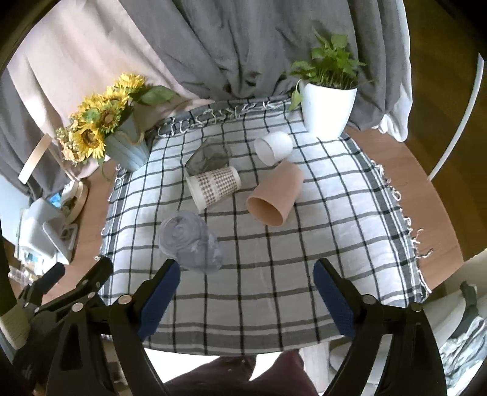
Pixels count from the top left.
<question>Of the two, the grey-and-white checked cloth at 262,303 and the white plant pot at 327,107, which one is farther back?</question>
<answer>The white plant pot is further.</answer>
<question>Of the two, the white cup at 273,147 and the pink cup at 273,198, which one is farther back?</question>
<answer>The white cup is further.</answer>
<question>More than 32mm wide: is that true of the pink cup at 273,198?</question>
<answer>yes</answer>
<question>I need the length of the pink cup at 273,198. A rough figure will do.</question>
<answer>Probably 12cm.</answer>
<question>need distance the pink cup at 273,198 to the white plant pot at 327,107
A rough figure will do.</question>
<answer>Close to 25cm.</answer>
